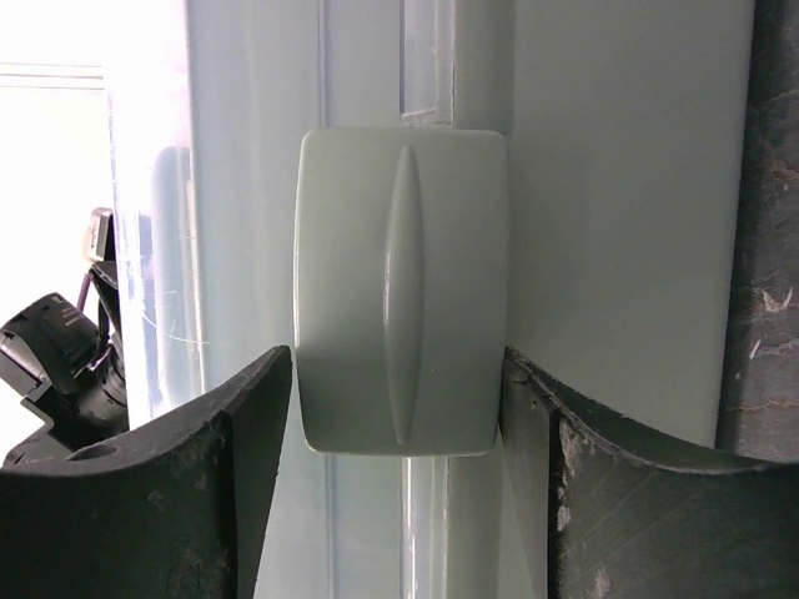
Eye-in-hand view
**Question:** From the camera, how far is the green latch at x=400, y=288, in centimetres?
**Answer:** About 12.8 centimetres from the camera.

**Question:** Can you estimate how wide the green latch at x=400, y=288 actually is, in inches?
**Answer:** Just about 2.2 inches.

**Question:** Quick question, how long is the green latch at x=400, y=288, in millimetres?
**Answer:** That's around 89 millimetres.

